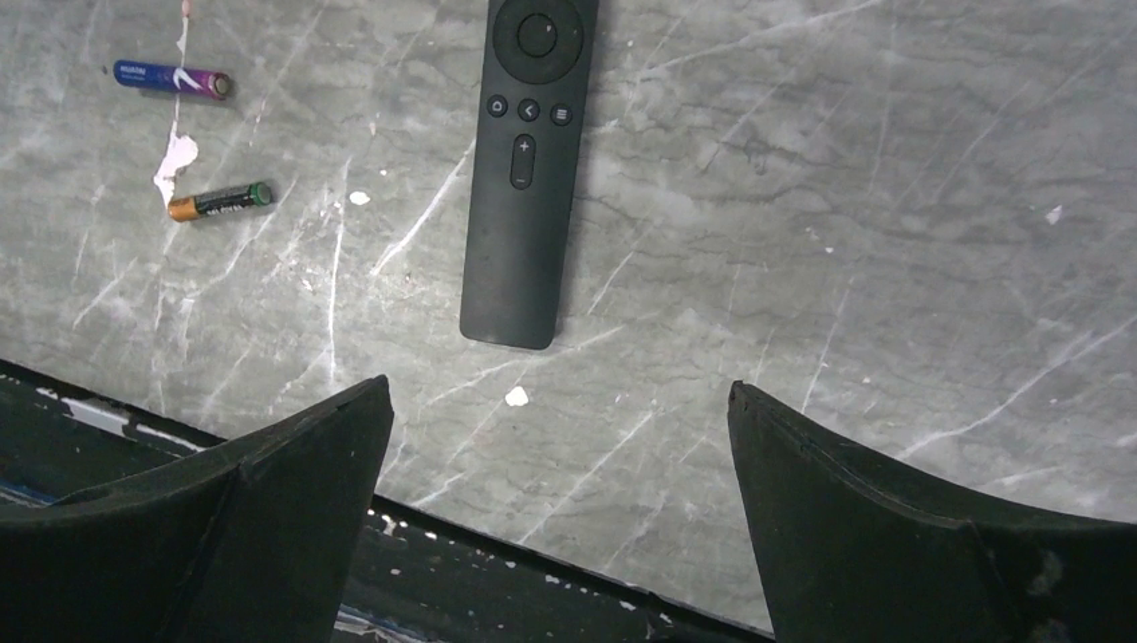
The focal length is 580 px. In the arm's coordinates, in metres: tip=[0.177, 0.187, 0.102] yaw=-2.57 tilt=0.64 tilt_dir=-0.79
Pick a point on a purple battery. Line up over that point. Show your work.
Purple battery: pixel (136, 74)
Going straight down, the gripper lands at: (601, 308)
Error right in the picture ≈ -0.184 m
Error up in the picture ≈ 0.093 m
Picture right, in the arm's axes = (cos(yaw), sin(yaw)) = (cos(-2.57), sin(-2.57)) = (-0.841, -0.541)
Picture up, in the arm's axes = (-sin(yaw), cos(yaw)) = (0.541, -0.841)
Move = error right · picture right + error up · picture up = -0.184 · (-0.841, -0.541) + 0.093 · (0.541, -0.841) = (0.205, 0.021) m
Goal = tip + move = (0.177, 0.187) + (0.205, 0.021) = (0.382, 0.208) m
Distance to move = √(0.205² + 0.021²) = 0.206 m
Already lined up (within 0.02 m)? 0.206 ≥ 0.02, so no
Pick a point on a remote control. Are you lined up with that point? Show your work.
Remote control: pixel (538, 30)
Going straight down, the gripper lands at: (601, 308)
Error right in the picture ≈ -0.022 m
Error up in the picture ≈ 0.103 m
Picture right, in the arm's axes = (cos(yaw), sin(yaw)) = (cos(-2.57), sin(-2.57)) = (-0.841, -0.541)
Picture up, in the arm's axes = (-sin(yaw), cos(yaw)) = (0.541, -0.841)
Move = error right · picture right + error up · picture up = -0.022 · (-0.841, -0.541) + 0.103 · (0.541, -0.841) = (0.074, -0.075) m
Goal = tip + move = (0.177, 0.187) + (0.074, -0.075) = (0.251, 0.112) m
Distance to move = √(0.074² + (-0.075)²) = 0.105 m
Lined up (within 0.02 m)? 0.105 ≥ 0.02, so no
